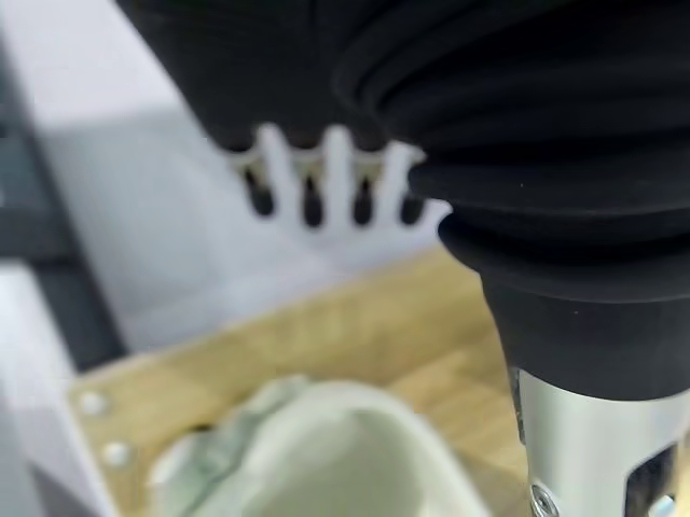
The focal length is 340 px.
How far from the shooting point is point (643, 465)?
92mm

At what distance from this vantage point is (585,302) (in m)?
0.070

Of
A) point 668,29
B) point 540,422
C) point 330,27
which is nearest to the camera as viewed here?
point 668,29

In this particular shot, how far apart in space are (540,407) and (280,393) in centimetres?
17.0

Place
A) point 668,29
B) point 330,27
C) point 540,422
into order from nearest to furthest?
1. point 668,29
2. point 330,27
3. point 540,422

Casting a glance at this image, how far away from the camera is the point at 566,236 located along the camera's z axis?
61 millimetres

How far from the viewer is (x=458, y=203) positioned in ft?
0.225

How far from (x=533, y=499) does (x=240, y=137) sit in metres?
0.166

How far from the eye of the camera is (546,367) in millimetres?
86

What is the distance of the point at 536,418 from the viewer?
97 millimetres

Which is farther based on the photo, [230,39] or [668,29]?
[230,39]

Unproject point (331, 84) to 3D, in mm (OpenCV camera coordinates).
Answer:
(-5, -46, 81)

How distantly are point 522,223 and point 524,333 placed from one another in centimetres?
3.2

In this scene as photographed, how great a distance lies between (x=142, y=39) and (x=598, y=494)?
16.7 centimetres

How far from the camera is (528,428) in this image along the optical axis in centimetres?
10.2

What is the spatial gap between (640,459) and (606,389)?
0.030 m

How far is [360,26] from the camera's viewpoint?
0.198 feet

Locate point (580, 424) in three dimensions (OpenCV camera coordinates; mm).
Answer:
(59, 38, 88)

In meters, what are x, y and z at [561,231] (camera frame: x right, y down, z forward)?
(0.038, -0.008, 0.061)

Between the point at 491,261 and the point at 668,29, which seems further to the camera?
the point at 491,261

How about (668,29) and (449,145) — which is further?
(449,145)

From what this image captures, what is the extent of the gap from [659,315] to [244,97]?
0.109m

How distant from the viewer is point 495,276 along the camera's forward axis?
0.239 feet
